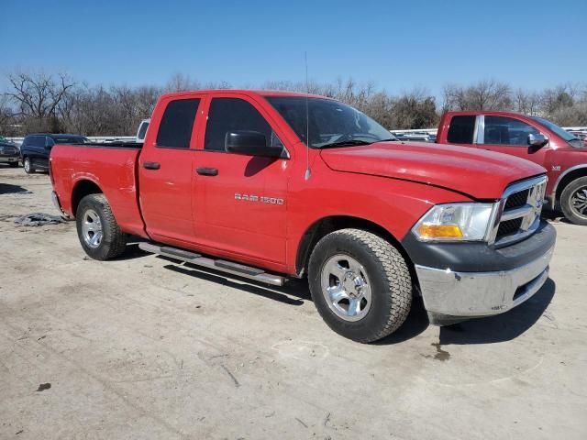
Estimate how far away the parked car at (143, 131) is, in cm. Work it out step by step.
Opposite edges: (146, 118), (138, 142)
True size ~ 31.7 cm
Apparent size = sqrt((146 - 138)**2 + (142 - 118)**2) = 25 px
Focal length ~ 480 px
Distance from the camera = focal length * true size / apparent size = 480 * 31.7 / 25 = 608.6 cm
